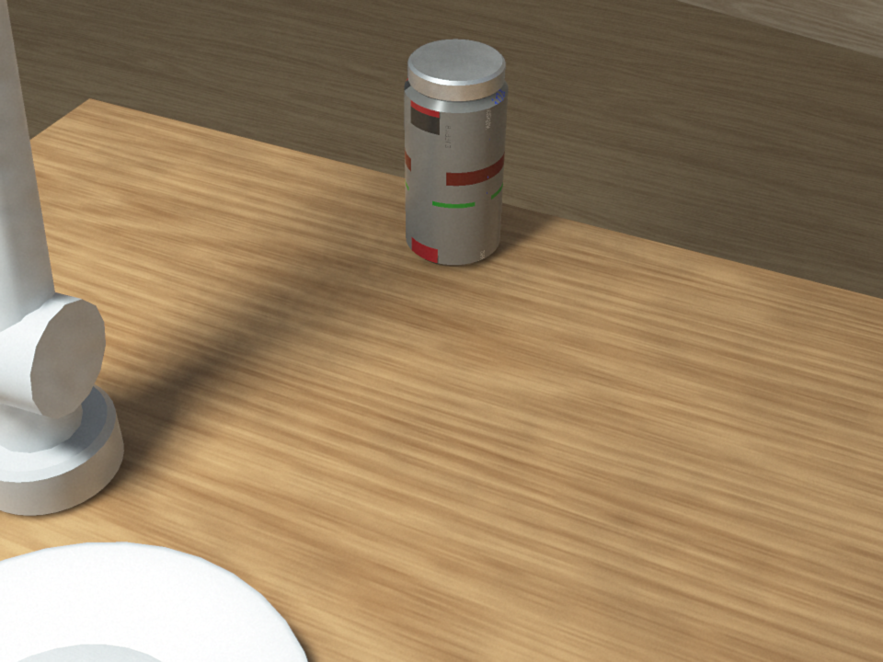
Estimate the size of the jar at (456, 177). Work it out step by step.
Actual span ≈ 15.5 cm
Edges: (456, 39), (456, 266)
Span in the image = 266 − 39 = 227 px
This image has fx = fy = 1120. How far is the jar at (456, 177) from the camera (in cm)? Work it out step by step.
Depth = focal length × actual span / span in the image = 1120 × 15.5 / 227 = 76.5 cm
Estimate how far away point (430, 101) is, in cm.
71.8
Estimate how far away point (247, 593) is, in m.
0.556
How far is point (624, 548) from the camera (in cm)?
60.7
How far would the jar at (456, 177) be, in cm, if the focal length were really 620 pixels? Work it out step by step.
Depth = focal length × actual span / span in the image = 620 × 15.5 / 227 = 42.3 cm
